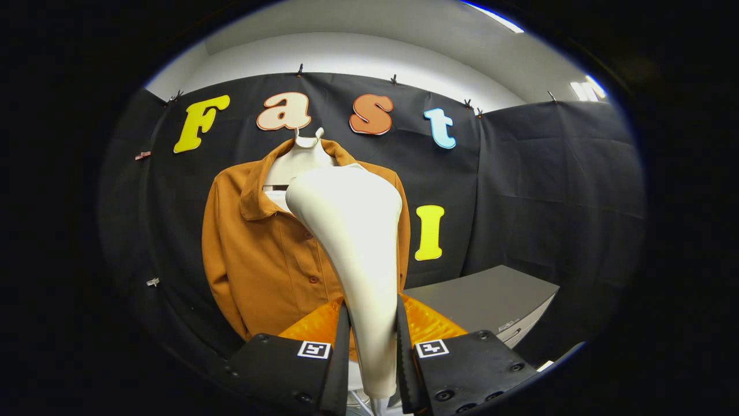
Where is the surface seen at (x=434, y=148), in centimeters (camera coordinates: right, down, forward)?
(32.1, -40.4, 89.7)

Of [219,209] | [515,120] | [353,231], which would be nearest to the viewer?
[353,231]

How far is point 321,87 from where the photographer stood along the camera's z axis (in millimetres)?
649

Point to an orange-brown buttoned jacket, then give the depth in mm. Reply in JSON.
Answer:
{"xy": [260, 255], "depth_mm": 291}

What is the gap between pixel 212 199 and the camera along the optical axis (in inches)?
10.62

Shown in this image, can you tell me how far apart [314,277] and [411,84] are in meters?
1.174

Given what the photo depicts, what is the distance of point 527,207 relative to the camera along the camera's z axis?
80.5 cm

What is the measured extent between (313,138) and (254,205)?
7.18 inches

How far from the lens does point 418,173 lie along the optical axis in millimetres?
881

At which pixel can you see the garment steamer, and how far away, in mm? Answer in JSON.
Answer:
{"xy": [352, 230], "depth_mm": 113}

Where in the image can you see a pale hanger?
[300,153]

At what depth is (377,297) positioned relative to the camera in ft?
0.355

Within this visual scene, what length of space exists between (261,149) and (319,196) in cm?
68.5

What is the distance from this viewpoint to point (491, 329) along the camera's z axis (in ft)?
0.937

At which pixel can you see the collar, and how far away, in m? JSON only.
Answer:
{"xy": [257, 190], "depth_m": 0.263}

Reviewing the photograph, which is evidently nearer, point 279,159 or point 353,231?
point 353,231

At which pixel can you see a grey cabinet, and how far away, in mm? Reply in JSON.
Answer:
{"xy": [490, 294], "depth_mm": 443}

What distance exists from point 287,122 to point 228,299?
0.727 metres

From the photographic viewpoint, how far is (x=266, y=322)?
0.283 metres

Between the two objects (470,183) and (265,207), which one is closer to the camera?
(265,207)

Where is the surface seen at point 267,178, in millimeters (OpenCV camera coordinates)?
(-193, -79, 300)

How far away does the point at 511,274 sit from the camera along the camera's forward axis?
1.804 ft
